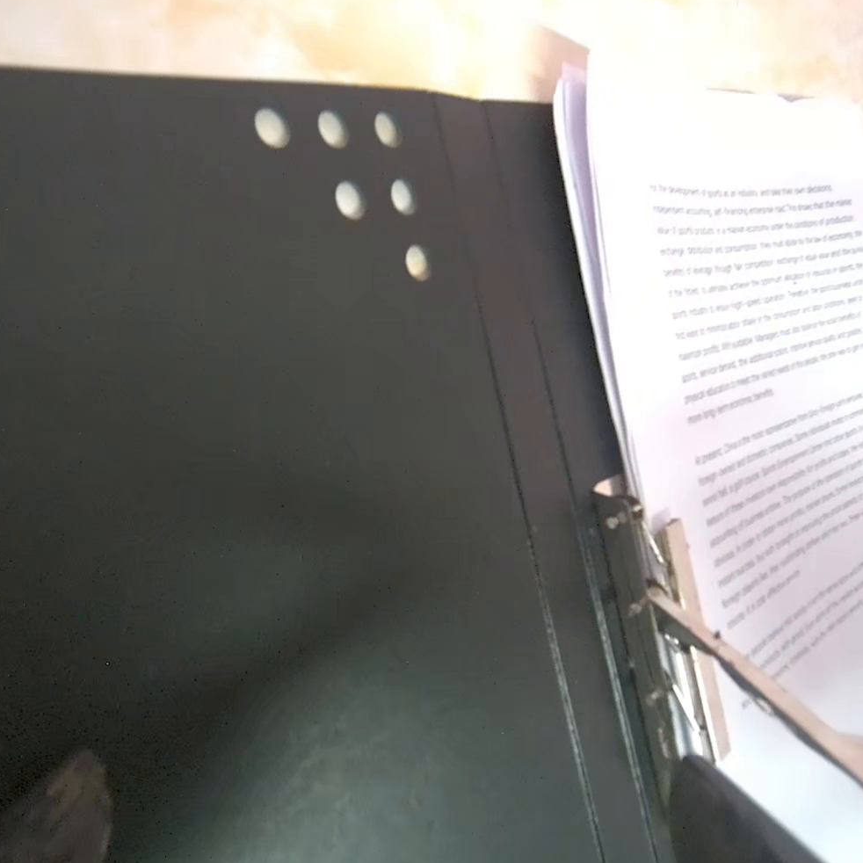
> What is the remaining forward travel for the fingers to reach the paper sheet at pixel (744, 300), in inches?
6.2
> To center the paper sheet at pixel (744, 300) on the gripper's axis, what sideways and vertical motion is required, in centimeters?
right 13.9 / up 3.6
